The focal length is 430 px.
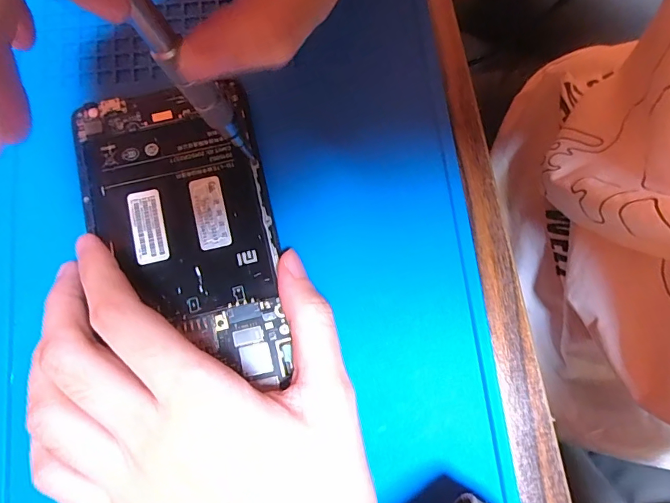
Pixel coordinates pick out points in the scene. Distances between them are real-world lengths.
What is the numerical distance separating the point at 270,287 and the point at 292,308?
0.02 m

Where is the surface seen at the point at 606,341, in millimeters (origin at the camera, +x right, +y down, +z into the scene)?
(176, 58, 278)

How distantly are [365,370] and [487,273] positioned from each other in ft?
0.21

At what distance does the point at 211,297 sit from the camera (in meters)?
0.17

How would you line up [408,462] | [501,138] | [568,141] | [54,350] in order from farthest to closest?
[501,138], [568,141], [408,462], [54,350]

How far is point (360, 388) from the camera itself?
17.0cm

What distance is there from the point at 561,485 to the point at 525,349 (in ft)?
0.17

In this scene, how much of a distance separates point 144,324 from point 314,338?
55 mm

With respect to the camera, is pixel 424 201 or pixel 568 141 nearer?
pixel 424 201

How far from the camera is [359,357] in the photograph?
0.17m

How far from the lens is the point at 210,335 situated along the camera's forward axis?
6.47 inches

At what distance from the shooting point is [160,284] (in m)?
0.17

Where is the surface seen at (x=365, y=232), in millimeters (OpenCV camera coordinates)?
(13, -8, 184)

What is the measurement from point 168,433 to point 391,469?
0.279 feet

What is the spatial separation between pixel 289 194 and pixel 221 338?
6.5 cm

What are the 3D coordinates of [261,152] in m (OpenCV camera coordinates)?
(-0.031, -0.042, 0.183)

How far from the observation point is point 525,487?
16.5 centimetres

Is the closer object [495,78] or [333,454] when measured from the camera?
[333,454]

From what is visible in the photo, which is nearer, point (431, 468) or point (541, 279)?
point (431, 468)

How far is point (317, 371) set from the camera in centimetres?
14.6

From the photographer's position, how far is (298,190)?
0.18m

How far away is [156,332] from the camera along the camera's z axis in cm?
13.2

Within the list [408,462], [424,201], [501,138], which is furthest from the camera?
[501,138]
